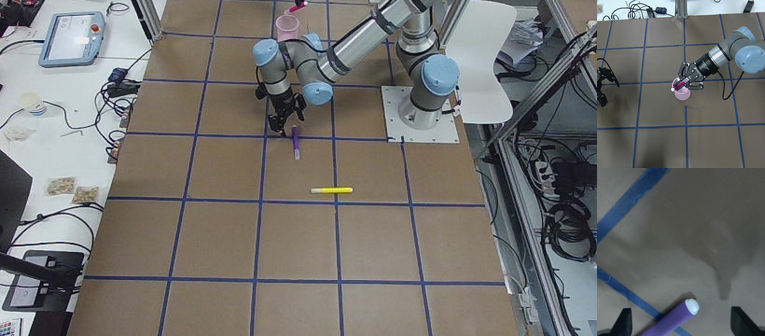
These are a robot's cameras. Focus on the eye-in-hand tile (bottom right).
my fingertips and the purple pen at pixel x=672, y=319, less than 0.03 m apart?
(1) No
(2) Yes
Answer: 2
